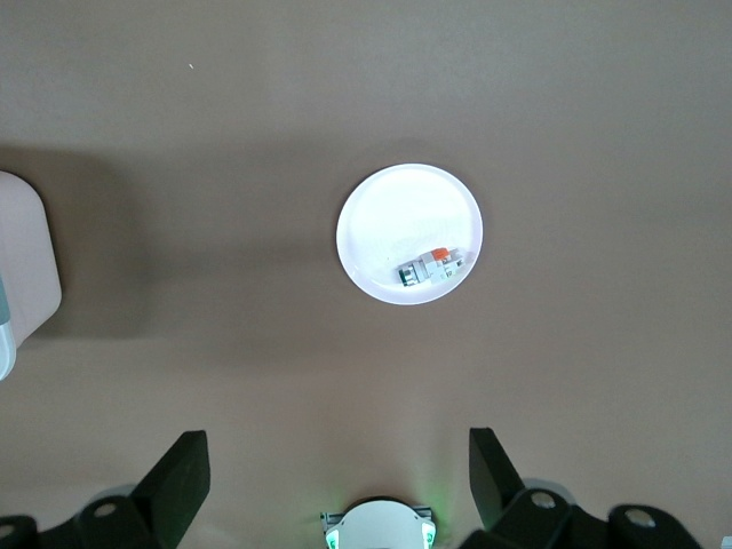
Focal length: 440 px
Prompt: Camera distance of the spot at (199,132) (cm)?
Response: Approx. 52.0 centimeters.

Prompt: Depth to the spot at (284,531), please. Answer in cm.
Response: Approx. 76.1 centimeters.

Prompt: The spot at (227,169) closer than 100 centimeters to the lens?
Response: Yep.

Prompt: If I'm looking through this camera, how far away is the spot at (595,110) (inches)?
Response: Approx. 20.7 inches.

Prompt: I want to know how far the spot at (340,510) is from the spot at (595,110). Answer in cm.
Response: Approx. 71.2 centimeters.

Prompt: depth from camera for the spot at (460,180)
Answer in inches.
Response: Approx. 21.7 inches.

